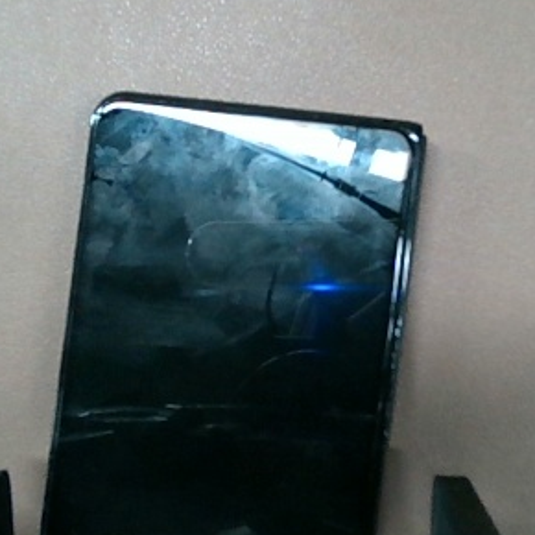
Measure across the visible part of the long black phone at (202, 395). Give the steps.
True size: about 7.3 cm
Edges: (60, 378), (390, 419)
Size in pixels = sqrt((390 - 60)^2 + (419 - 378)^2) = 333 px
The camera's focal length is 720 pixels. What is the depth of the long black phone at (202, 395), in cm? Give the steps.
Depth = focal length * true size / size in pixels = 720 * 7.3 / 333 = 15.8 cm
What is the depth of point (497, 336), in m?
0.158
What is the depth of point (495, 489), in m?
0.158
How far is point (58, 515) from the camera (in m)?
0.159
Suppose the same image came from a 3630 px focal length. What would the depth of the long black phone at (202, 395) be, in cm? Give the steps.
Depth = focal length * true size / size in pixels = 3630 * 7.3 / 333 = 79.6 cm
